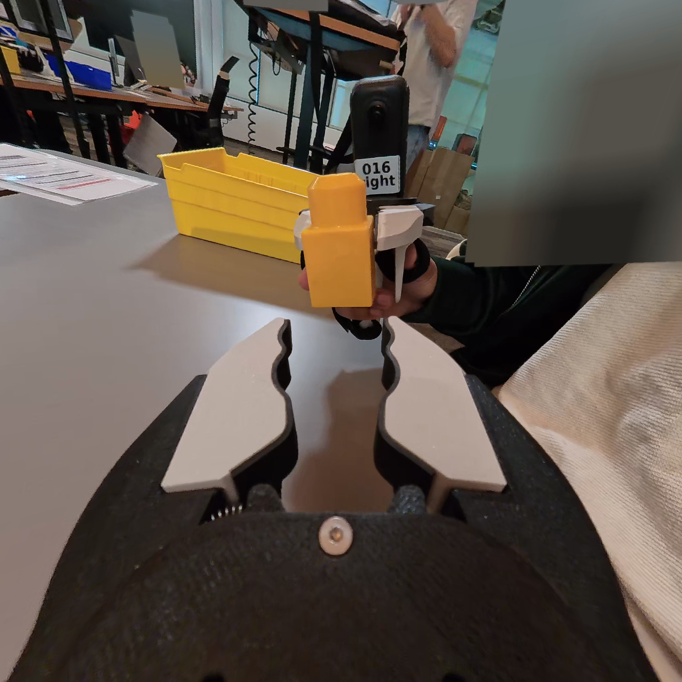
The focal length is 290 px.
Do you think point column 533, row 459 or point column 90, row 117 is closer to the camera? Point column 533, row 459 is in front.
Camera-to-point column 392, row 151 range? A rough figure will do. It's roughly 24cm from the lens.
Check which of point column 143, row 390 and point column 217, row 460 is farther from the camera. Point column 143, row 390 lies farther out.
For this image, is point column 362, row 230 less than 6cm away from the camera? (yes/no) No
Give the depth of point column 188, row 190 relative to the camera. A rough figure will do. Close to 39cm.
Measure point column 143, row 390 to point column 533, row 459, straight line. A rough figure will do. About 24cm apart.
